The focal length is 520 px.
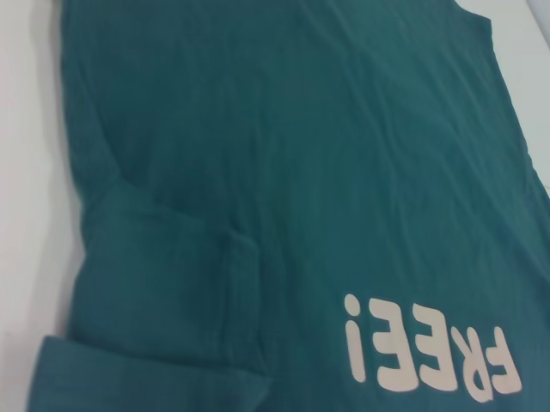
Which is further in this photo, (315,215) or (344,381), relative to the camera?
(315,215)

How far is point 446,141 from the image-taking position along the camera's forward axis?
0.479m

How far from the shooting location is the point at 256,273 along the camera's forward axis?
10.50 inches

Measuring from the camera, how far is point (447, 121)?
499mm

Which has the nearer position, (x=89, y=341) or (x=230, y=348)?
(x=89, y=341)

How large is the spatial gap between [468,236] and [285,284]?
20.9cm

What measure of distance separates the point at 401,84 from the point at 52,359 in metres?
0.387

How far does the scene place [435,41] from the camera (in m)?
0.567

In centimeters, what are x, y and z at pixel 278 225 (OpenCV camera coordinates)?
(0.5, 0.9, 30.3)

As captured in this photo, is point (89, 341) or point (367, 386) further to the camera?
point (367, 386)

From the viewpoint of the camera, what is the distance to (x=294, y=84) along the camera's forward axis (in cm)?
37.8

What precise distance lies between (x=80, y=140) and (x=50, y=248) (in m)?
0.056

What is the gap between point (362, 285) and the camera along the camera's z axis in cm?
32.3

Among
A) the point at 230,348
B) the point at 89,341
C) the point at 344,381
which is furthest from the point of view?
the point at 344,381

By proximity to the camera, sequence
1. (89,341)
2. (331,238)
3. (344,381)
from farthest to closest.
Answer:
1. (331,238)
2. (344,381)
3. (89,341)

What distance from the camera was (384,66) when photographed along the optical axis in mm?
475

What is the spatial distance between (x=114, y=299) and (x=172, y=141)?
0.102 meters

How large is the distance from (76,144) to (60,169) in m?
0.015

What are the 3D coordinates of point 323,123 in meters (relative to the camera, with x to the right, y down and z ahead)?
(0.039, -0.063, 0.378)

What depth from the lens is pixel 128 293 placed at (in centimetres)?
21.7

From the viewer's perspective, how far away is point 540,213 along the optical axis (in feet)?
1.713

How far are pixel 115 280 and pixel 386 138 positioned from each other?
0.271 m

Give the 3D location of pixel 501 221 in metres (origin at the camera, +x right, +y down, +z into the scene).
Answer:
(0.206, 0.010, 0.469)
